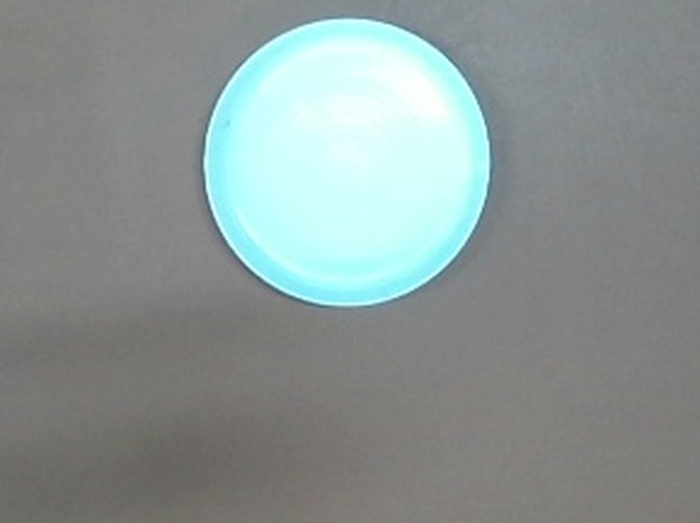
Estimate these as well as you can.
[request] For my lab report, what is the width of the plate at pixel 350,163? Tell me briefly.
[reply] It measures about 7.4 inches.
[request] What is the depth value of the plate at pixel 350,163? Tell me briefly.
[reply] Maybe 24.4 inches.
